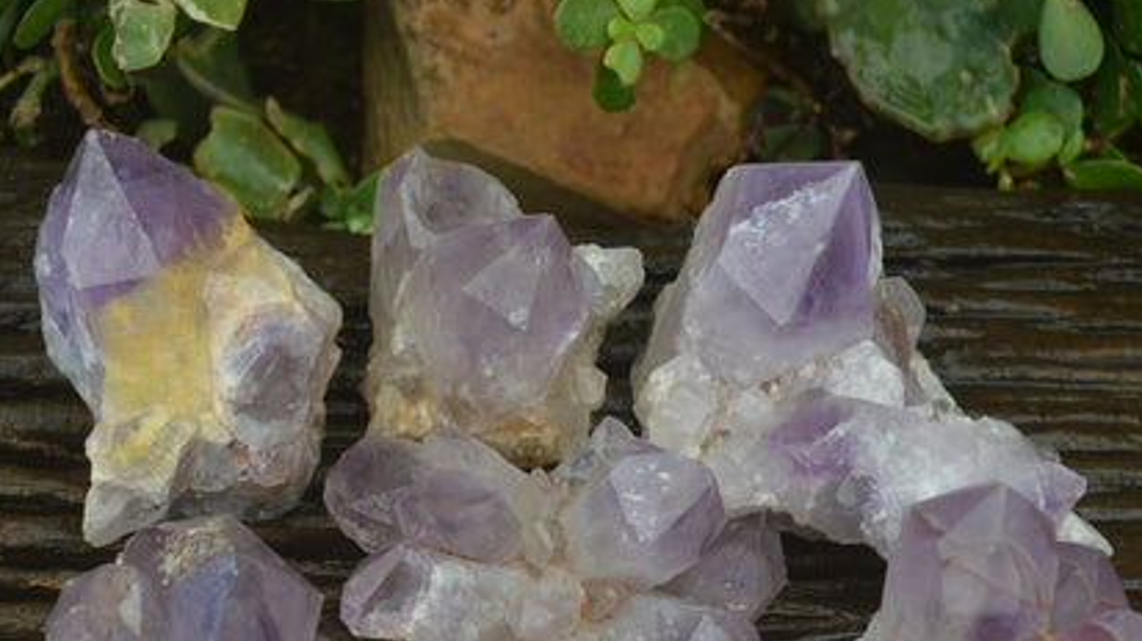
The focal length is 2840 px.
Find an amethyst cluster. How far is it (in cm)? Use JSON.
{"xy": [817, 368], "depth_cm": 53.3}
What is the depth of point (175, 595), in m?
0.505
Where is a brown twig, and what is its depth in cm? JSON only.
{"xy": [73, 75], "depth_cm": 61.0}
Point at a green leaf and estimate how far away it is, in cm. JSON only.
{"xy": [247, 164], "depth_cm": 60.6}
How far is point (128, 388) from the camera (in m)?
0.524
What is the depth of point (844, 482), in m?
0.521
